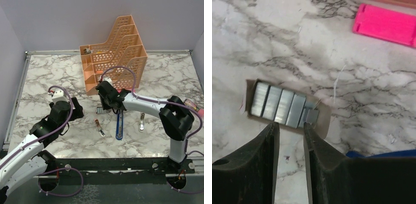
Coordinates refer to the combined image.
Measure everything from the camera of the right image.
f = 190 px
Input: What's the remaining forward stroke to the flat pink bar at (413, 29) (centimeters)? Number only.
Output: 7.3
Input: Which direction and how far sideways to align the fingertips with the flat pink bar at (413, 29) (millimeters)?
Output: right by 109
